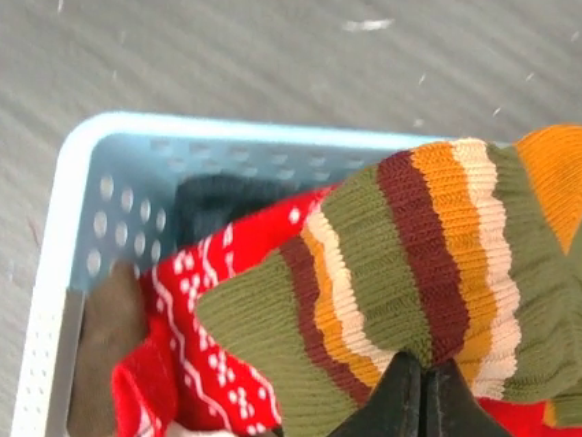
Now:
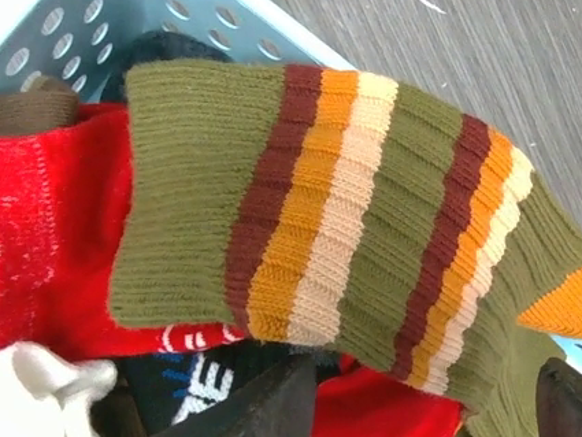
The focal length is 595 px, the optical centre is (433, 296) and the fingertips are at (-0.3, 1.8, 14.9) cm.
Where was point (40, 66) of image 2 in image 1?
[113, 254]
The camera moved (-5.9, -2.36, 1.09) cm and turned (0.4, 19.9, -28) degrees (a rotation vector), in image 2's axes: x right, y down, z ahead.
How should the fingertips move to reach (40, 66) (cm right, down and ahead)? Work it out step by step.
In image 1: (113, 254)
Lens distortion: small
With the camera's turn undone = (113, 254) rotated by (-0.4, -19.9, 28) degrees = (-137, -1)
Shift in x = -137 - 40 = -177 px
Pixels from centre = -137 - 433 = -570 px
Depth = (focal length * move right - pixels from centre * move ahead) / shift = (595 * (-5.9) - (-570) * 1.09) / (-177) = (-3510.5 - (-621.3)) / (-177) = -2889.2 / (-177) = 16.3 cm
Right of the camera ~ -10.9 cm
Down from the camera ~ -6.4 cm
From the fingertips = (right, down, depth) - fingertips = (-10.9, -6.4, 16.3) - (-0.3, 1.8, 14.9) = (-10.6, -8.2, 1.4) cm
Would the fingertips close on that exact spot? no
